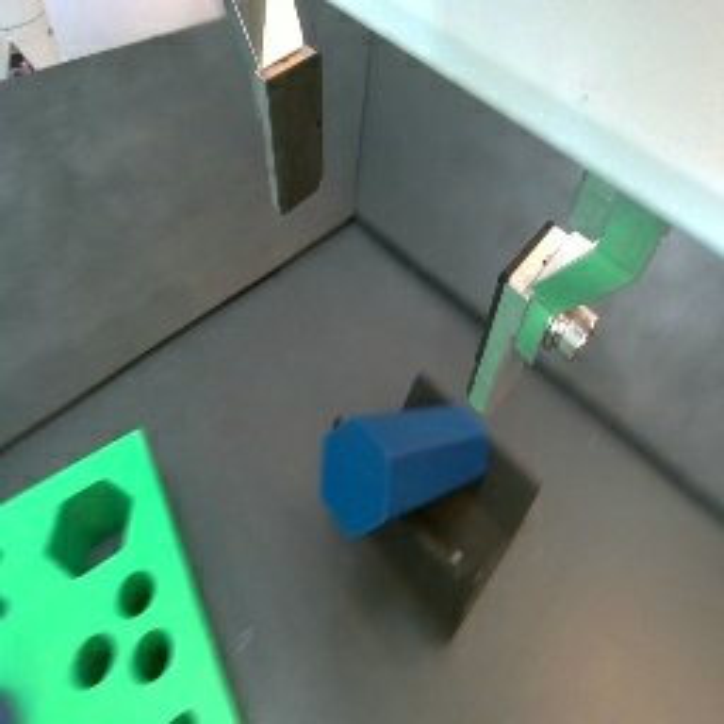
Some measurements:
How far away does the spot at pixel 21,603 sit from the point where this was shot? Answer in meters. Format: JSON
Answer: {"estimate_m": 0.259}
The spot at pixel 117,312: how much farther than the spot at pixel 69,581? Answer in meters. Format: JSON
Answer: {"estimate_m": 0.147}
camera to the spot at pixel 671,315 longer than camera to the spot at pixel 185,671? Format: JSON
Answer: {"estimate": true}
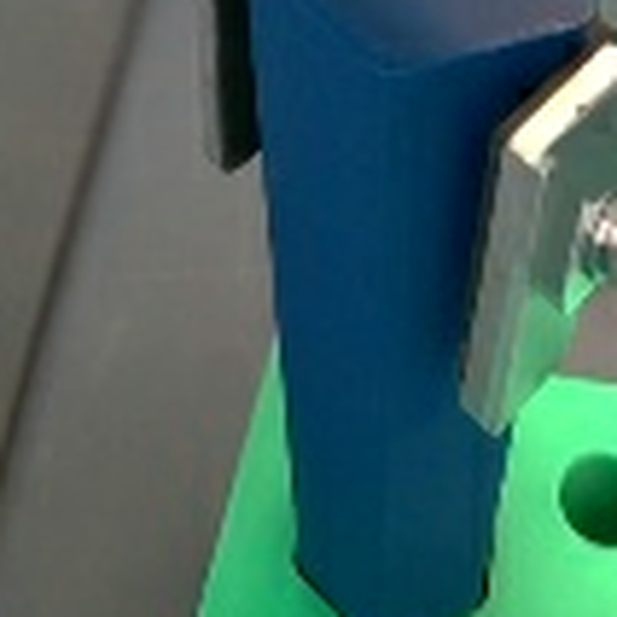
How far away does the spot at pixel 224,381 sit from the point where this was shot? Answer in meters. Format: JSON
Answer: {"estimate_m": 0.325}
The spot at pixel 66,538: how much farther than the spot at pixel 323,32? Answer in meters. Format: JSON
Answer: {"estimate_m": 0.173}
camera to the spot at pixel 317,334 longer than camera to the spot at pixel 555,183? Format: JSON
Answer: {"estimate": true}
